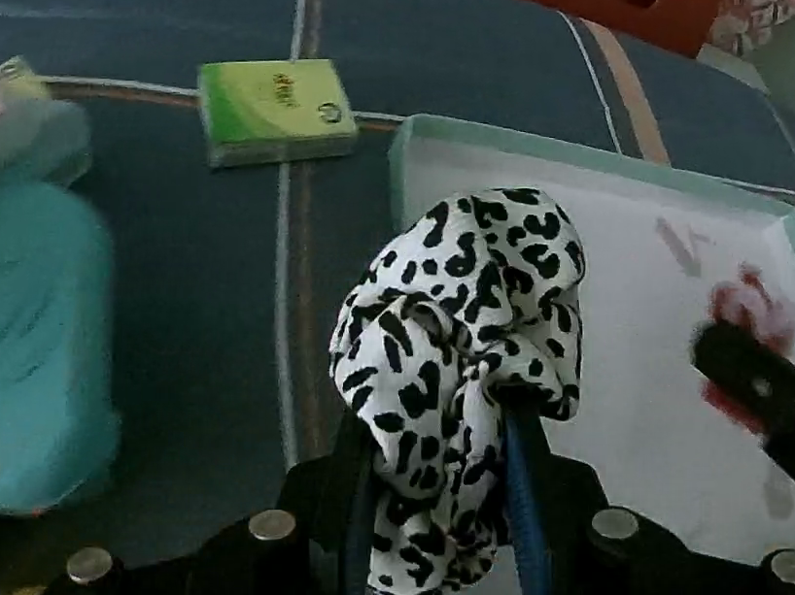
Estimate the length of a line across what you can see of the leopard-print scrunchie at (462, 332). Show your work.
Physical span ≈ 4.7 cm
Edges: (337, 393), (579, 404)
Apparent span = √((579 − 337)² + (404 − 393)²) = 242 px
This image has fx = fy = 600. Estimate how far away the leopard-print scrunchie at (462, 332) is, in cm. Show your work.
Depth = focal length × physical span / apparent span = 600 × 4.7 / 242 = 11.7 cm
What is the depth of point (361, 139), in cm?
28.3
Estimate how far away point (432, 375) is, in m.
0.10
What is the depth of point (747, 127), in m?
0.46
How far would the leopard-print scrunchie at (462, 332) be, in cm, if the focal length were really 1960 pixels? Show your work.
Depth = focal length × physical span / apparent span = 1960 × 4.7 / 242 = 38.1 cm
